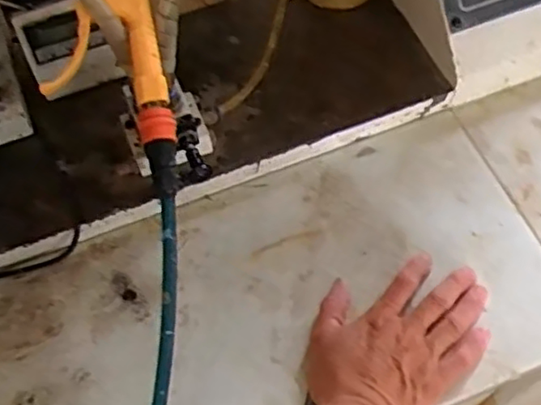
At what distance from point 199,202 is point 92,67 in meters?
0.159

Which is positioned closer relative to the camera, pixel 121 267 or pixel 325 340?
pixel 325 340

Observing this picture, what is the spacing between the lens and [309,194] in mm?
584

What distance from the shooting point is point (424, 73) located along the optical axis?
59.7cm

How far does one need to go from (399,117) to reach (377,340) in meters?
0.219

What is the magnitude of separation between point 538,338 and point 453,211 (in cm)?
12.5

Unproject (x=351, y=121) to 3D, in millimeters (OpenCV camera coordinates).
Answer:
(74, -74, 589)

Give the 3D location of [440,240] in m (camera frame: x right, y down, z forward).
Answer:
(0.147, 0.033, 0.560)

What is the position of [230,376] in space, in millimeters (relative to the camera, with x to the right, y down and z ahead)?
(-31, 134, 508)

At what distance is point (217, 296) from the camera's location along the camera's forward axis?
538 millimetres

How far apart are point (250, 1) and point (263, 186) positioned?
210 mm

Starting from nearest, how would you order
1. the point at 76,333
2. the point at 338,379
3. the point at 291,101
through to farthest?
the point at 338,379 < the point at 76,333 < the point at 291,101

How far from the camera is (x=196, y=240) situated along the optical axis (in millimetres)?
562

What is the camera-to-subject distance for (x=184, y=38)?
0.599 m

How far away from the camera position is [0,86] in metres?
0.567

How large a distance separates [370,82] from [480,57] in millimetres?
103

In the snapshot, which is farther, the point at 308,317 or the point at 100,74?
the point at 100,74

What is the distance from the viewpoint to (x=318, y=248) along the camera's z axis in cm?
56.0

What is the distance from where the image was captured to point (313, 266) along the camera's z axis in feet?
1.809

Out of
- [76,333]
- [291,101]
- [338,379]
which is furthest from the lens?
[291,101]

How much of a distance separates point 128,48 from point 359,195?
0.241 m

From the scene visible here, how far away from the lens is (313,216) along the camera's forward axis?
57.5 cm

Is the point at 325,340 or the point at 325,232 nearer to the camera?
the point at 325,340
